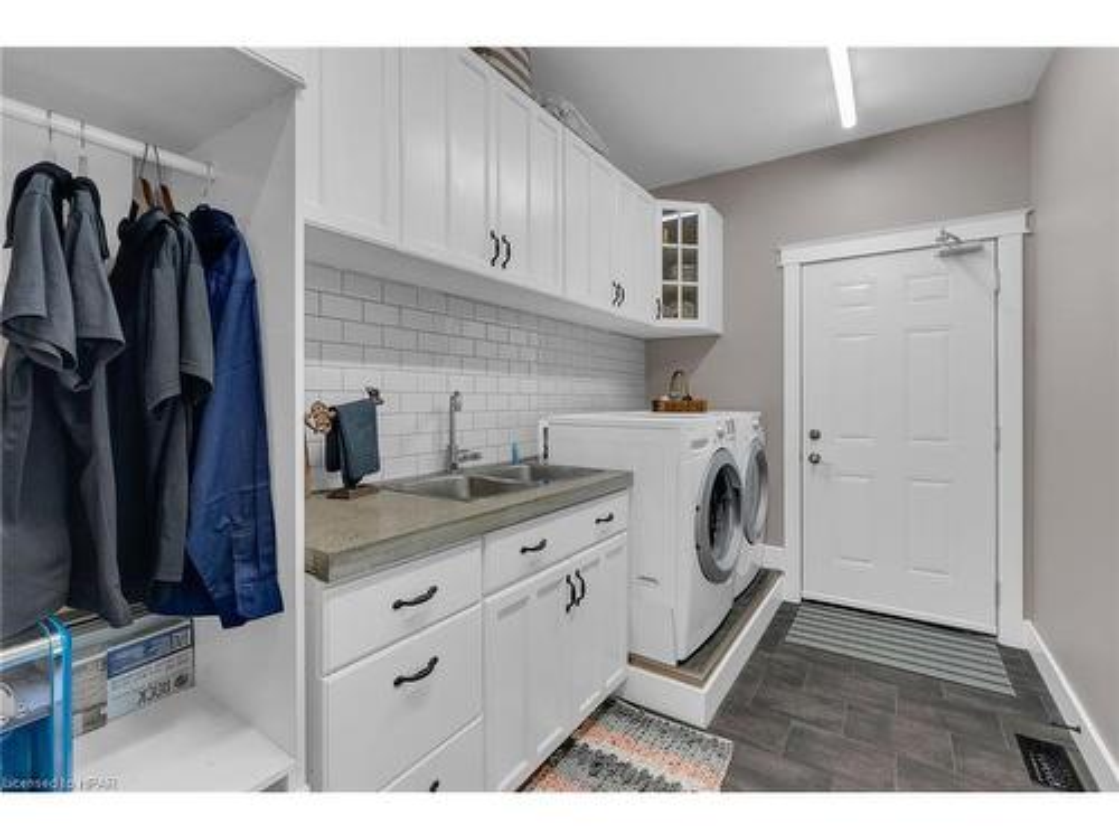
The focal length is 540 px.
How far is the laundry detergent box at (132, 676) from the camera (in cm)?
113.2
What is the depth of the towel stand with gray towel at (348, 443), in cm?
169.5
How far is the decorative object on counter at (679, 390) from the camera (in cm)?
296.1
